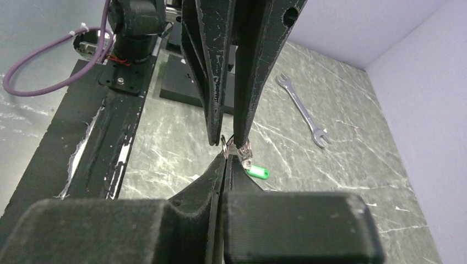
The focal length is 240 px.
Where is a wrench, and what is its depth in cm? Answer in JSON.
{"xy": [282, 80], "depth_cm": 64.2}
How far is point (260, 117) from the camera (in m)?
0.543
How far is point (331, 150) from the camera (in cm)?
58.2
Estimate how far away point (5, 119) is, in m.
0.339
